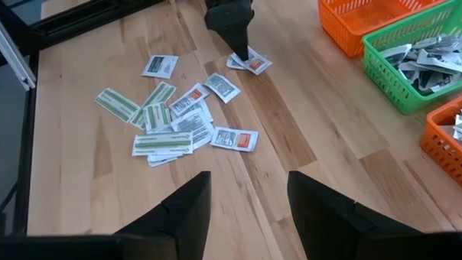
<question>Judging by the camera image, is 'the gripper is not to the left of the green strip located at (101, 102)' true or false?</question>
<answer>True</answer>
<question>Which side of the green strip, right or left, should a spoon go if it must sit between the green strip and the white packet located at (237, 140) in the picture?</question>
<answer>Right</answer>
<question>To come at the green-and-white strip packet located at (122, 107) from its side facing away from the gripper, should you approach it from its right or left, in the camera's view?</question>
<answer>Left</answer>
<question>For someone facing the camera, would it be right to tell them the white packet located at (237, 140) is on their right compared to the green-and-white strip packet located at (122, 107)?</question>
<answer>No</answer>
